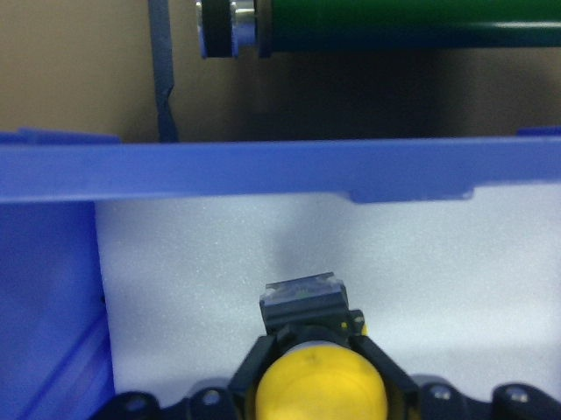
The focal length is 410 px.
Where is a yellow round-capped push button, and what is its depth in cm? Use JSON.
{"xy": [326, 382], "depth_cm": 11.2}
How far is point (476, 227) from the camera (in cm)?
21.8
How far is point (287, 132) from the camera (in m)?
0.226
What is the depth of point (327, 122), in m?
0.227
